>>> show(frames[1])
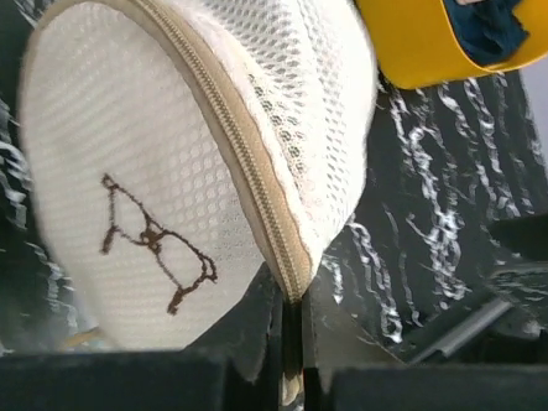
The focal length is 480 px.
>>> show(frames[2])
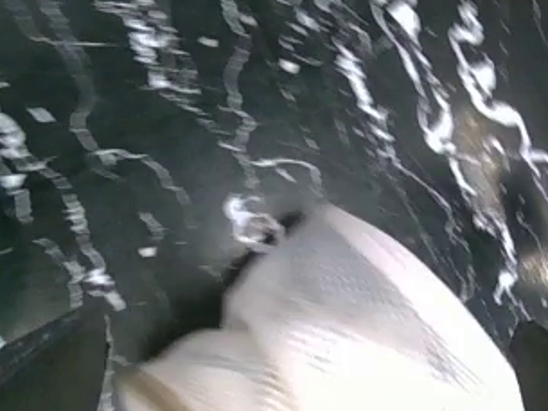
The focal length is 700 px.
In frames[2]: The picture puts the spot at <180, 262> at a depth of four hundred five millimetres.
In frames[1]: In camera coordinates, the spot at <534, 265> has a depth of two hundred forty-three millimetres.
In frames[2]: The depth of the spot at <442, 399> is two hundred ninety-one millimetres.
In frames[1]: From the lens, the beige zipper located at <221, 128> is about one hundred twenty-one millimetres away.
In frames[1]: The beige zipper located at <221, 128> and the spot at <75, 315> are two hundred ninety-seven millimetres apart.
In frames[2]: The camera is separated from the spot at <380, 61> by four hundred twenty-nine millimetres.
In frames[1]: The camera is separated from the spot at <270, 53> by one hundred forty-one millimetres.
